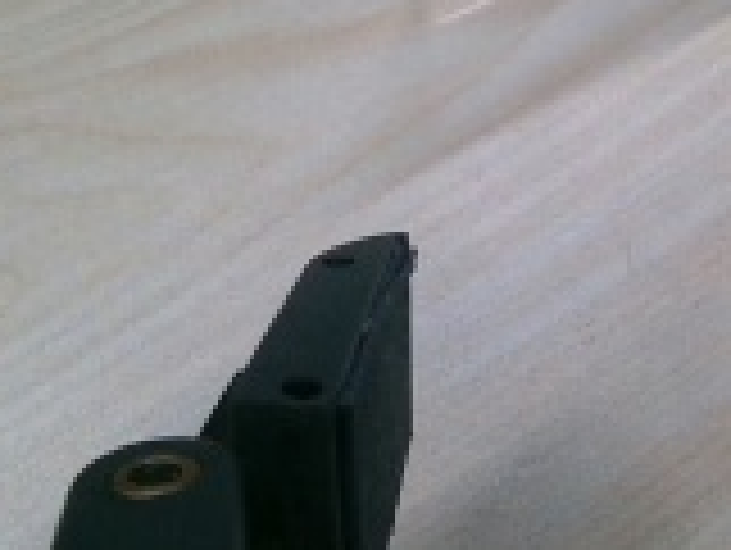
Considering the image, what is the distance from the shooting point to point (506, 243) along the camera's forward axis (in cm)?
14.5

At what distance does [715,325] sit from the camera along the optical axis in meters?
0.135

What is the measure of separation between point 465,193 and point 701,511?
5.9 centimetres

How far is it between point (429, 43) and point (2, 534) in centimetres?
9.7

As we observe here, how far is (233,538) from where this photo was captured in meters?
0.067

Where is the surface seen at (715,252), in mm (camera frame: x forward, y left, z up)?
(141, -52, 4)

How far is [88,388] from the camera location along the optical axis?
13.9 centimetres

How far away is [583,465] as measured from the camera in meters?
0.126

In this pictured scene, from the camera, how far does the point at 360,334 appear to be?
0.084m

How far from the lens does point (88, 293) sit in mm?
146

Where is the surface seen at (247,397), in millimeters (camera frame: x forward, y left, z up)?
(77, 9, -9)

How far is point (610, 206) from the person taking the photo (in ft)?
0.482

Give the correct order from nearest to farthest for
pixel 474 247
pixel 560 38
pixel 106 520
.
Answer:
pixel 106 520 → pixel 474 247 → pixel 560 38

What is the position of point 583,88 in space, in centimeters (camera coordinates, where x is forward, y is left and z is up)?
(15.9, -3.6, 3.0)

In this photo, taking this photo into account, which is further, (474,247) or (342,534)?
(474,247)

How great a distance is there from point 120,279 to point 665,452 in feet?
0.262

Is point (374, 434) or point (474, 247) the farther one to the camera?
point (474, 247)

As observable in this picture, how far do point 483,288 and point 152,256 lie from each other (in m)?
0.048

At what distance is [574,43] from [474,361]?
0.203ft

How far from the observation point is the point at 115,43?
17.1cm

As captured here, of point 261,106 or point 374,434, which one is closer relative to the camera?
point 374,434

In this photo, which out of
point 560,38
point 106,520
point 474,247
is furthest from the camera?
point 560,38

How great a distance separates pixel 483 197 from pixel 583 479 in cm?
4.7
